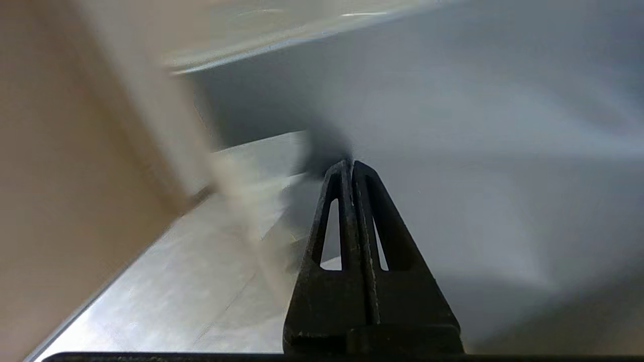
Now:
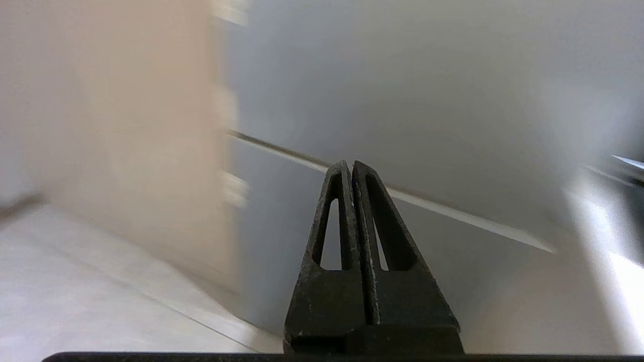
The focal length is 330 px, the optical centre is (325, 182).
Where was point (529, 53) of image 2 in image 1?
out of view
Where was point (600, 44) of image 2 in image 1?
out of view
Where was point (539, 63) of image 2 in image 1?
out of view
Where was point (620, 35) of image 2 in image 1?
out of view
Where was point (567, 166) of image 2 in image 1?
out of view
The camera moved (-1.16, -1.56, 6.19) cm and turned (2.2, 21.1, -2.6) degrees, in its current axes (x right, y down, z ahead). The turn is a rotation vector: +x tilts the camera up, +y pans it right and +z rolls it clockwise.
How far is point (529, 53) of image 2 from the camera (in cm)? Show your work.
Match in image 1: out of view, so can't triangulate
Depth: about 39.8 cm
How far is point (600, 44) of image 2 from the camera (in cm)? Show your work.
Match in image 1: out of view, so can't triangulate
Depth: about 37.1 cm
